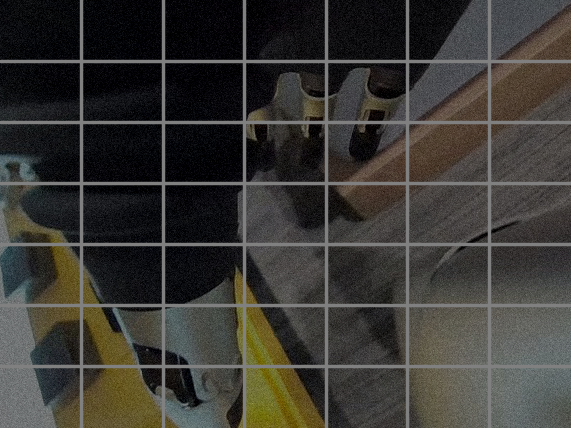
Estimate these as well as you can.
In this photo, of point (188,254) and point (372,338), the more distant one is point (372,338).
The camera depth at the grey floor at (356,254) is 587 mm.
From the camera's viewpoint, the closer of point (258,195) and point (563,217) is point (563,217).
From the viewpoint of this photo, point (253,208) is 691 mm away.
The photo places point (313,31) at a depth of 65 mm.
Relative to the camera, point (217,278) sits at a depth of 70 mm.
